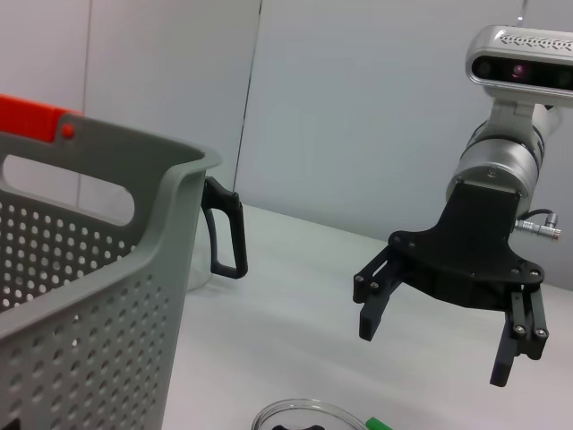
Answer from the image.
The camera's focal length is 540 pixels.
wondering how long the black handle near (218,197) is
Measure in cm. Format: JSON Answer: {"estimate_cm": 10.5}
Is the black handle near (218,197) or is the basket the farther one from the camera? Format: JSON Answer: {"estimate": "black handle"}
